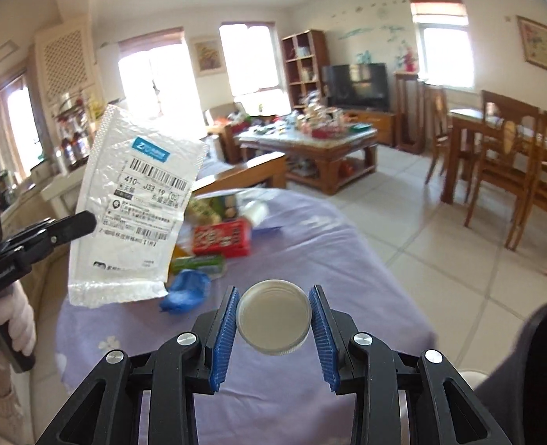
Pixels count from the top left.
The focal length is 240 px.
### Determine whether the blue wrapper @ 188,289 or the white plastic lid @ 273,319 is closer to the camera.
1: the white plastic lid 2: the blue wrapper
1

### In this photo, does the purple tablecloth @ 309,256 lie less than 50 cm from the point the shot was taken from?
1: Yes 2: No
1

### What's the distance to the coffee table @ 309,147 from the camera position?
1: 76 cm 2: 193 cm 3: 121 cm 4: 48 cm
2

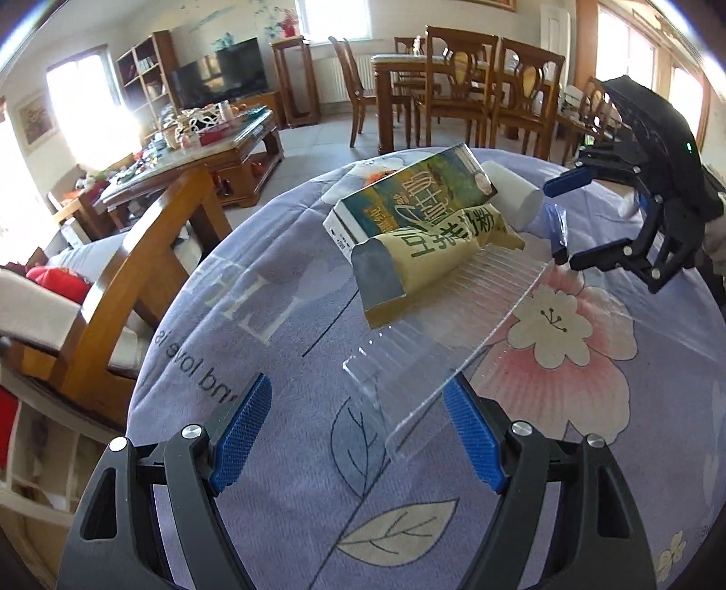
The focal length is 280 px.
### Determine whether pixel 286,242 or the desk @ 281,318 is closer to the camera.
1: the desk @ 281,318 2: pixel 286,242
1

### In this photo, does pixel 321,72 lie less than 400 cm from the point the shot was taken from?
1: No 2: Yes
2

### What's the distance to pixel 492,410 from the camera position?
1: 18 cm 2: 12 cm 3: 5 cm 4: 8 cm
4

